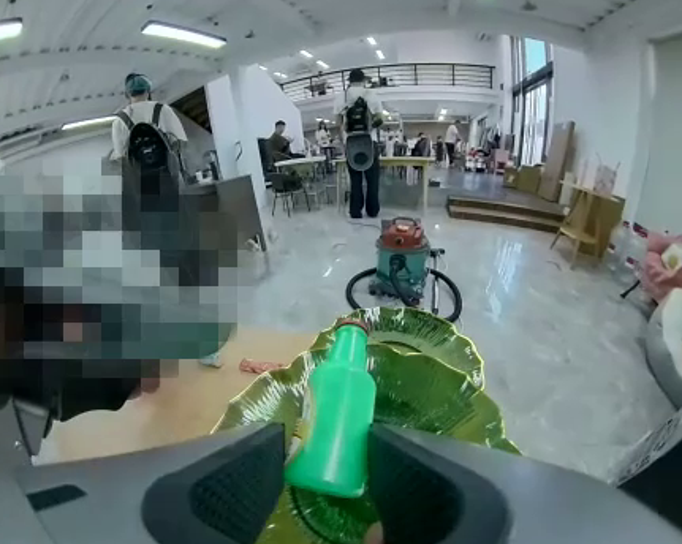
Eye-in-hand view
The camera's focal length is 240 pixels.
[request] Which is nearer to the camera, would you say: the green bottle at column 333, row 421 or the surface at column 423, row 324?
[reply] the green bottle at column 333, row 421
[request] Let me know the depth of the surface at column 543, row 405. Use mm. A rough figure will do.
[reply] 730 millimeters
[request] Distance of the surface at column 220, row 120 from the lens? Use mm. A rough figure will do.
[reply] 4047 millimeters
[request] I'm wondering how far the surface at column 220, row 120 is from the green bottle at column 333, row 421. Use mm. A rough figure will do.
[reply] 5509 millimeters
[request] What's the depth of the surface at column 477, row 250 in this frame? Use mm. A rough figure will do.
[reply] 2080 millimeters
